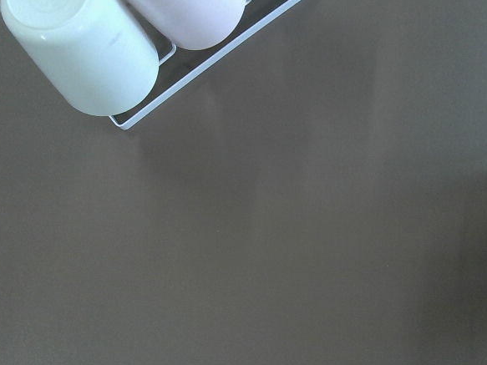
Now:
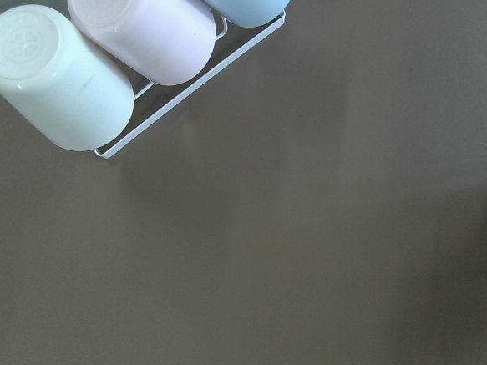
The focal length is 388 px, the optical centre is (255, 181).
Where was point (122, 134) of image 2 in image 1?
[143, 103]
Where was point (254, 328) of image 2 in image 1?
[274, 307]
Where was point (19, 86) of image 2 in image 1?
[43, 37]
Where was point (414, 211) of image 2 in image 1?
[443, 191]
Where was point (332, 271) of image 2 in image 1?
[357, 250]
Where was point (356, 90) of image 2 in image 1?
[386, 64]
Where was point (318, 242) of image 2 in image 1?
[343, 221]
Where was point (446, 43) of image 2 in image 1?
[481, 17]
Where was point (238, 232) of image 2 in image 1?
[260, 209]
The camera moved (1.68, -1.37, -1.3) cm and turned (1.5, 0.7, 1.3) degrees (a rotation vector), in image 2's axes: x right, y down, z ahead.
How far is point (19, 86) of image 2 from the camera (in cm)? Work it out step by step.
Same point in image 1: (43, 37)
Lens distortion: small
Corrected for the turn = (43, 37) rotated by (-1.5, -0.7, -1.3) degrees = (36, 52)
Shift in y = 52 - 86 = -34 px
Pixels from centre = 52 - 181 = -129 px
Depth = (focal length · move down - pixels from centre · move ahead) / shift = (388 · (-1.37) - (-129) · (-1.3)) / (-34) = (-531.56 - 167.7) / (-34) = -699.26 / (-34) = 20.6 cm
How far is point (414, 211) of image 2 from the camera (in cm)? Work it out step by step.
Same point in image 1: (443, 191)
Lens distortion: small
Corrected for the turn = (443, 191) rotated by (-1.5, -0.7, -1.3) degrees = (438, 197)
Shift in x = 438 - 414 = 24 px
Pixels from centre = 438 - 255 = 183 px
Depth = (focal length · move right - pixels from centre · move ahead) / shift = (388 · 1.68 - 183 · (-1.3)) / 24 = (651.84 - (-237.9)) / 24 = 889.74 / 24 = 37.1 cm
